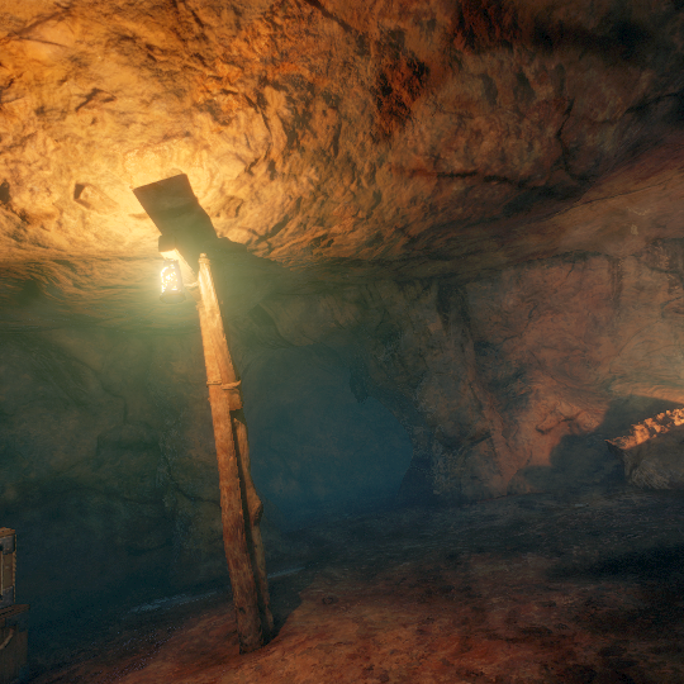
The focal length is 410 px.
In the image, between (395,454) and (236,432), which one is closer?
(236,432)

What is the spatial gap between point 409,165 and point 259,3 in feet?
8.09

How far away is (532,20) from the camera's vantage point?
3983 mm

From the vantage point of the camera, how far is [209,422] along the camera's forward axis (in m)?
8.70

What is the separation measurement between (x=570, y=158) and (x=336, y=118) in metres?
2.91

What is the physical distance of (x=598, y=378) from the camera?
1135cm

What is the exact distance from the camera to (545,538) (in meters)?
5.74

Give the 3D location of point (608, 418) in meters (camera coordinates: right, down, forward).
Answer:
(6.60, 1.90, 10.28)

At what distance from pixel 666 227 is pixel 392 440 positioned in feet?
40.5

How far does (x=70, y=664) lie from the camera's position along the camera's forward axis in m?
4.91

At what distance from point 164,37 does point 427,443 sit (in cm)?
1104

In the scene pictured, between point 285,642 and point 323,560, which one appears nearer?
point 285,642

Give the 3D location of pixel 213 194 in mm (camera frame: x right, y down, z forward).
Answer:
(-1422, -1627, 4414)

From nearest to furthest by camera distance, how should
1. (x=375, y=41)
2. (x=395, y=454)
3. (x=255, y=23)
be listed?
(x=255, y=23) < (x=375, y=41) < (x=395, y=454)

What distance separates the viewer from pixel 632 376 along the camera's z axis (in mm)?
10885

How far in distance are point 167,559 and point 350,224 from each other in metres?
7.83

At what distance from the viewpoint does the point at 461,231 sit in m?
6.37

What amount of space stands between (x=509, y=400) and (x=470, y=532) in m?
4.27

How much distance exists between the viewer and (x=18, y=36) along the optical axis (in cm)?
270

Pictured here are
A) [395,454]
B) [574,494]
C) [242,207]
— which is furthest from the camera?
[395,454]

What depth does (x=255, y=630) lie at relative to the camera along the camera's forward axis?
4241 millimetres

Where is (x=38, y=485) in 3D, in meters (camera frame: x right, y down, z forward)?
(-6.04, 2.86, 7.91)

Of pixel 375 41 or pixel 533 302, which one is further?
pixel 533 302
